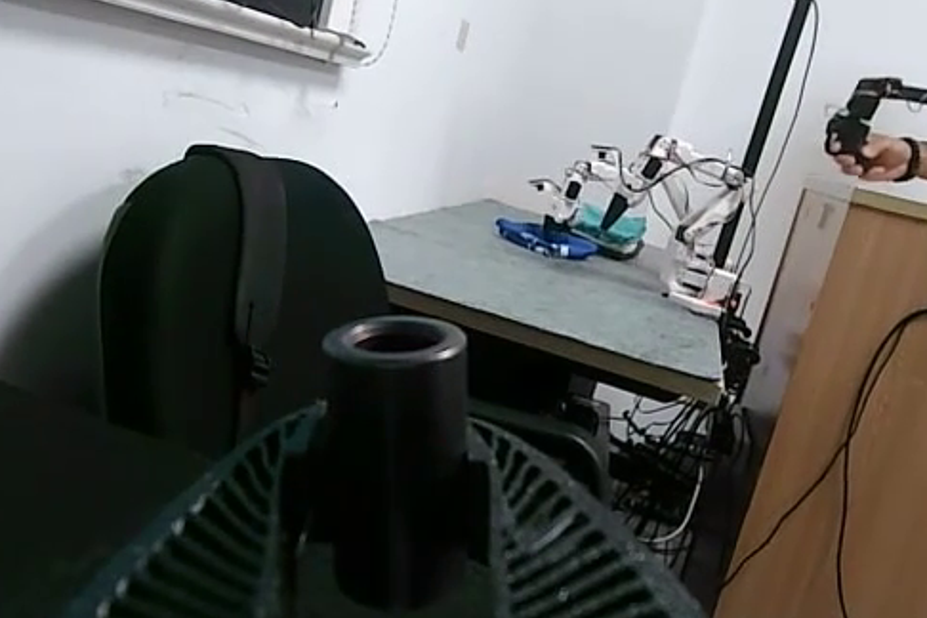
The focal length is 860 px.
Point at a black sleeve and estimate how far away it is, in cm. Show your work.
Position in the image: (393, 498)
Edge pixels: (389, 317), (389, 609)
Apparent size = 609 - 317 = 292 px
Real size ≈ 4.1 cm
Depth = focal length * real size / apparent size = 860 * 4.1 / 292 = 12.1 cm
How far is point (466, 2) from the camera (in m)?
1.423
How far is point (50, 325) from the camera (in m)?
0.766
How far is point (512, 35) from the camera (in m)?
1.734
